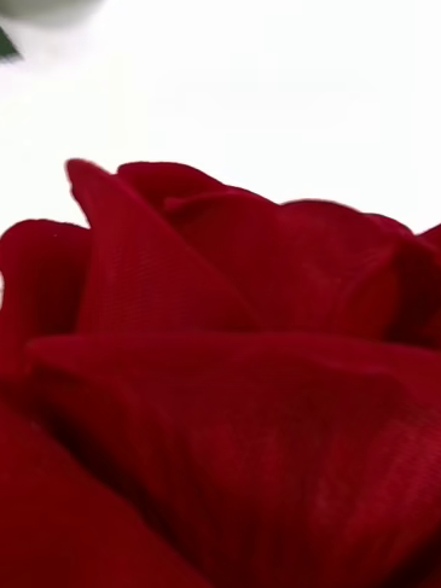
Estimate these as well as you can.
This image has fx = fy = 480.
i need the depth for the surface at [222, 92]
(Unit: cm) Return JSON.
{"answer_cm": 25.9}
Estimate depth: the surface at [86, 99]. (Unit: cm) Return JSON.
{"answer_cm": 24.1}
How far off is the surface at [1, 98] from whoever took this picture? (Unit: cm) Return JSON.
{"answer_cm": 23.0}
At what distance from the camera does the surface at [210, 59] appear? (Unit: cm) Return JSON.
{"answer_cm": 25.7}
